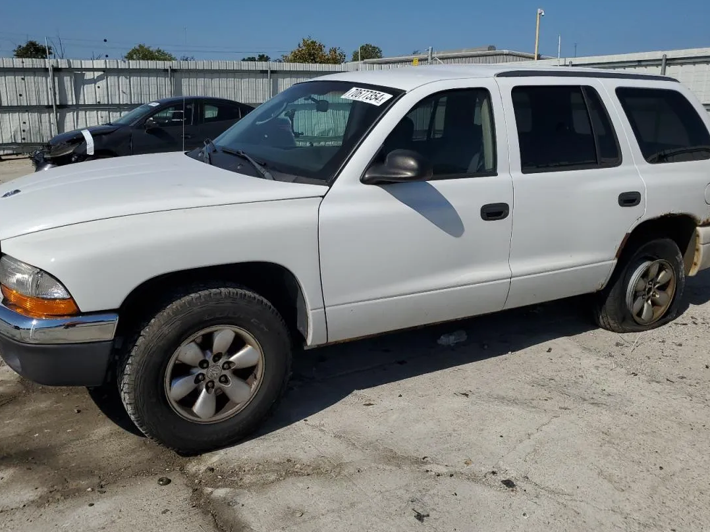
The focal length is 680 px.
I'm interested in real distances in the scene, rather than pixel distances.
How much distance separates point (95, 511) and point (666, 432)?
9.56 feet

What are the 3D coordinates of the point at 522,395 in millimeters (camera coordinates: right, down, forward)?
(1004, 776, 4154)

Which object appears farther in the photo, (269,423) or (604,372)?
(604,372)

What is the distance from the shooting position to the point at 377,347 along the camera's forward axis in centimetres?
483

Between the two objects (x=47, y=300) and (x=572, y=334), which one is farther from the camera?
(x=572, y=334)

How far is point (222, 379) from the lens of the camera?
3338 mm

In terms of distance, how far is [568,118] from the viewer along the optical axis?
437 cm

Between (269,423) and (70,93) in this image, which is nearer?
(269,423)

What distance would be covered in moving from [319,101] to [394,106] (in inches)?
28.8

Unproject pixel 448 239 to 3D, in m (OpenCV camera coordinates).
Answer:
(0.52, -0.15, 3.80)

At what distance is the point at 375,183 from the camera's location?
139 inches

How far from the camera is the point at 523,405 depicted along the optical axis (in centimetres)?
402

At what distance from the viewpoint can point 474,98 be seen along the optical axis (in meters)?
4.03

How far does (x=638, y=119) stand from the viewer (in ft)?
15.4

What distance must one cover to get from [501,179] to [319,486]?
1992mm

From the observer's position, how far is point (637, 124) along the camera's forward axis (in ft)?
15.4

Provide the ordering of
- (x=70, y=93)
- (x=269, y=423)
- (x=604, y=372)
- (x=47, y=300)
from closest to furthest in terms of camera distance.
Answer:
(x=47, y=300) → (x=269, y=423) → (x=604, y=372) → (x=70, y=93)

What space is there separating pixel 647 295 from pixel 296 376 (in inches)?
105

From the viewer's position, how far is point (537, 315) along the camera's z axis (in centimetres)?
556

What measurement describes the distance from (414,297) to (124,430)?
1.71 metres

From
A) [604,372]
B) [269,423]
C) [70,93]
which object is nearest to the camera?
[269,423]

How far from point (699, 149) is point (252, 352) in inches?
144

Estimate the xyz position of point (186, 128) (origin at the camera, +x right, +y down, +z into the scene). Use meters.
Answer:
(-2.92, -2.40, 11.76)
